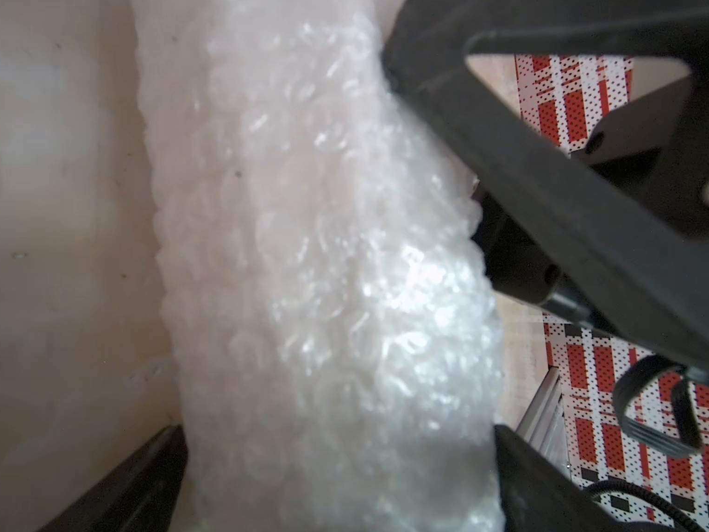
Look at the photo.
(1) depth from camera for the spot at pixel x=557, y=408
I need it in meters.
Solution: 0.491 meters
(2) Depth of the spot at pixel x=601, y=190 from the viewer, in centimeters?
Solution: 6.1 centimeters
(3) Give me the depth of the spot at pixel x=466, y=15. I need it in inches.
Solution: 2.4 inches
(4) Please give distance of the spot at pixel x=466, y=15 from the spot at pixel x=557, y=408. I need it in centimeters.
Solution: 56.6 centimeters
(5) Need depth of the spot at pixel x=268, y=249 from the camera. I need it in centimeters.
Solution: 5.9 centimeters
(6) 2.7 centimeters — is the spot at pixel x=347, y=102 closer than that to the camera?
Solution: No
